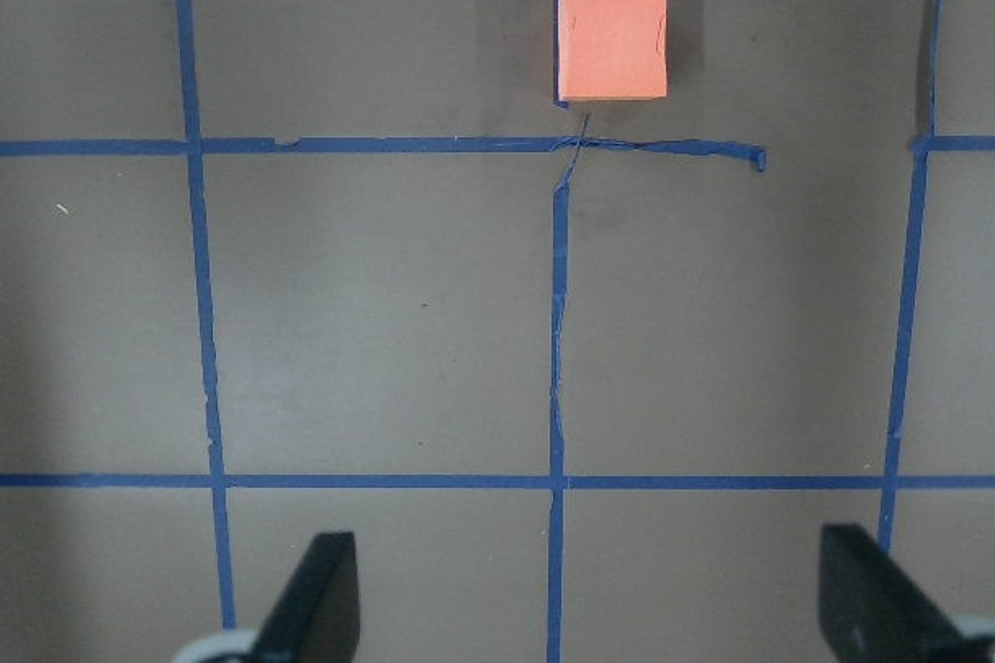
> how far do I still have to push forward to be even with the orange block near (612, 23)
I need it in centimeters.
29.1 cm or so.
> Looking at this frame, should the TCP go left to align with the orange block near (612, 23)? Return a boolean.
False
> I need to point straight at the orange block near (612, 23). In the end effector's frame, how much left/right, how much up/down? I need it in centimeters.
Move the gripper 3.5 cm right and 17.0 cm up.
